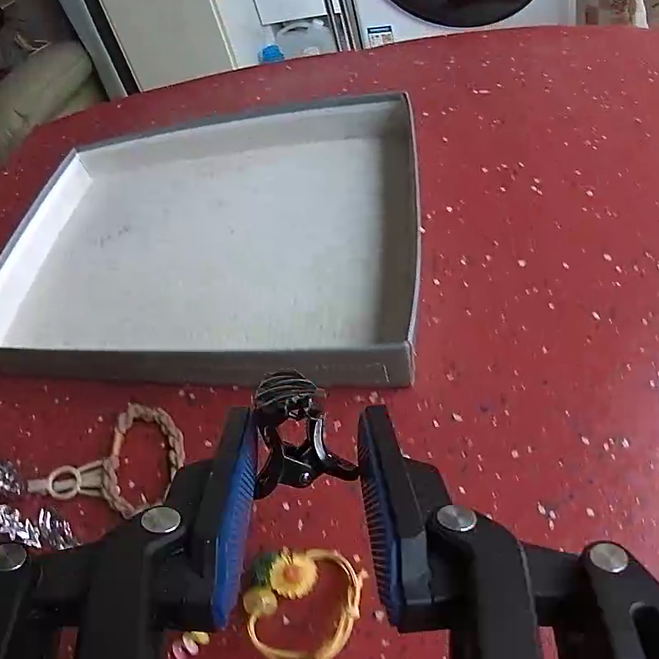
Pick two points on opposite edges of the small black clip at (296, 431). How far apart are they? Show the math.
True span ≈ 3.0 cm
Opposite edges: (284, 370), (307, 487)
Apparent span = √((307 − 284)² + (487 − 370)²) = 119 px
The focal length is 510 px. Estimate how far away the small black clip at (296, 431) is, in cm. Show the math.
Depth = focal length × true span ÷ apparent span = 510 × 3.0 ÷ 119 = 12.9 cm
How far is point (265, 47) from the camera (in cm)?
127.1
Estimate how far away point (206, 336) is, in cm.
27.7
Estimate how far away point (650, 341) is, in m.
0.211
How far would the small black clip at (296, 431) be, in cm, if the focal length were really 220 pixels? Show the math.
Depth = focal length × true span ÷ apparent span = 220 × 3.0 ÷ 119 = 5.5 cm
